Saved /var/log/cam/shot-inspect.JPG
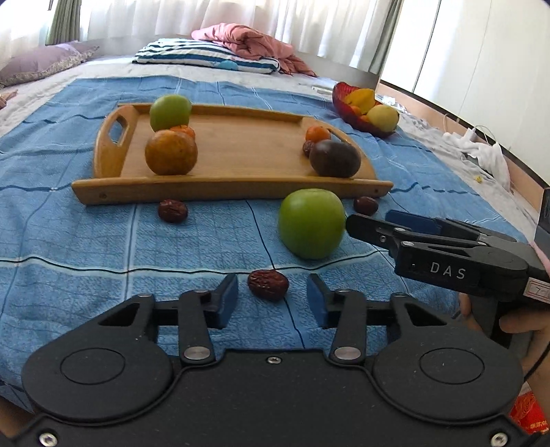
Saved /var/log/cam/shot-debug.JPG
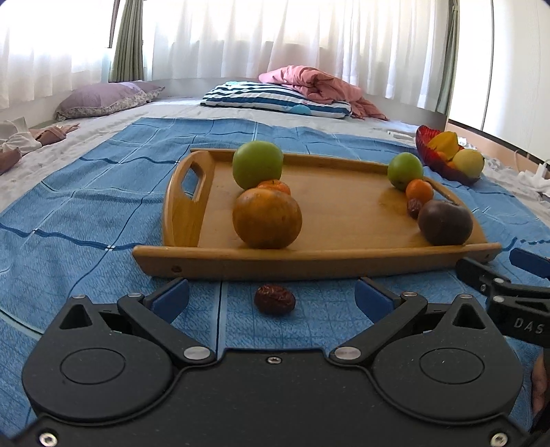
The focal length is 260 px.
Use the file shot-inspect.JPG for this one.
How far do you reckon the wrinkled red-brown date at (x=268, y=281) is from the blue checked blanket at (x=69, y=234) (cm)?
16.5

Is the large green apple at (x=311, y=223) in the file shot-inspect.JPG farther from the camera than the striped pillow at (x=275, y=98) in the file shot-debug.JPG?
No

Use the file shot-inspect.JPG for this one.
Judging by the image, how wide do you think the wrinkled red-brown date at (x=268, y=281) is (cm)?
2.8

